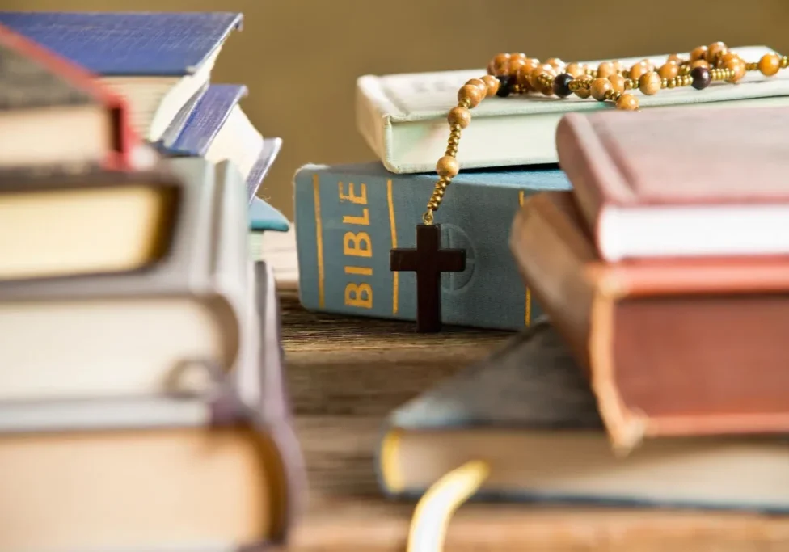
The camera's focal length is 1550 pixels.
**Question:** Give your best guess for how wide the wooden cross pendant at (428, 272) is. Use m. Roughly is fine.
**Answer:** That'd be about 0.04 m.

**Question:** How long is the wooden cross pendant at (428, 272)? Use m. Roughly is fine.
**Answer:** It measures roughly 0.05 m.

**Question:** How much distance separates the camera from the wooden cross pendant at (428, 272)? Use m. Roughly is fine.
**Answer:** About 0.73 m.

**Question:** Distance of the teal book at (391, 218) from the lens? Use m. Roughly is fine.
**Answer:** Depth: 0.75 m.

